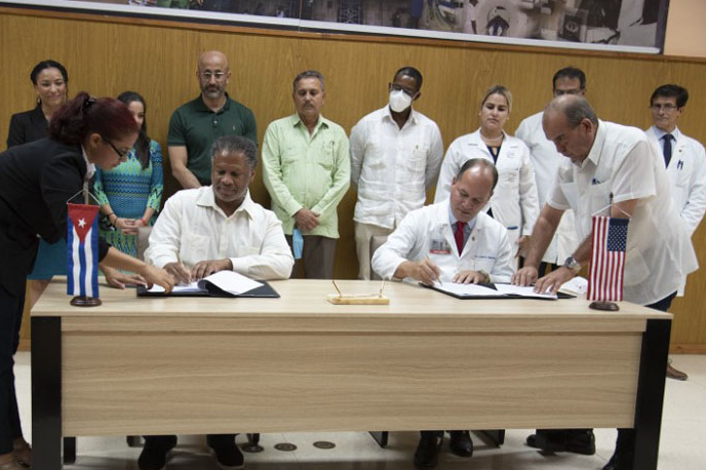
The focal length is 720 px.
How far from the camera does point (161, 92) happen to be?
473 cm

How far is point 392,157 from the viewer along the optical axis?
4.53 m

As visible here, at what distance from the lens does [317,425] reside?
7.64 feet

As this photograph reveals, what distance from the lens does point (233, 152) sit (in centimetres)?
288

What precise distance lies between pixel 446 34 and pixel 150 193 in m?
2.36

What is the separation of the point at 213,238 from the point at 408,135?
6.27 feet

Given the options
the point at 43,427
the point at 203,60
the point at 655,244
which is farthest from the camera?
the point at 203,60

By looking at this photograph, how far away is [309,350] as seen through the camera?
230 cm

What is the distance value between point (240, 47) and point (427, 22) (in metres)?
1.34

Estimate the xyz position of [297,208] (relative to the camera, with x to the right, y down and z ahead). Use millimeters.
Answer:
(-336, -157, 4304)

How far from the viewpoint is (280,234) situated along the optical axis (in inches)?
122

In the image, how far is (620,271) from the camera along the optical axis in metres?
2.68

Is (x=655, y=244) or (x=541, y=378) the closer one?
(x=541, y=378)

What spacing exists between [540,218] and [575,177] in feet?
1.08

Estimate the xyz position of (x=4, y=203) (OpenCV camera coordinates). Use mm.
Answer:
(-1168, -105, 2406)

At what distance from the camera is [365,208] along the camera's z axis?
4574 mm

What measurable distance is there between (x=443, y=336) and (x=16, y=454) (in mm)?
1614

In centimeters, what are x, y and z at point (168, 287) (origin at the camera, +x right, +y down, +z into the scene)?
(-61, 17, 236)

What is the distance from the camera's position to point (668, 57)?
17.4 ft

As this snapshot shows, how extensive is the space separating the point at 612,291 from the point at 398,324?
87cm

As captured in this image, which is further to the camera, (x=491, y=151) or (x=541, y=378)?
(x=491, y=151)

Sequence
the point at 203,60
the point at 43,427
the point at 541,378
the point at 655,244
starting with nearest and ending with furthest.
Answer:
the point at 43,427, the point at 541,378, the point at 655,244, the point at 203,60

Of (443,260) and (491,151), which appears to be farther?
(491,151)
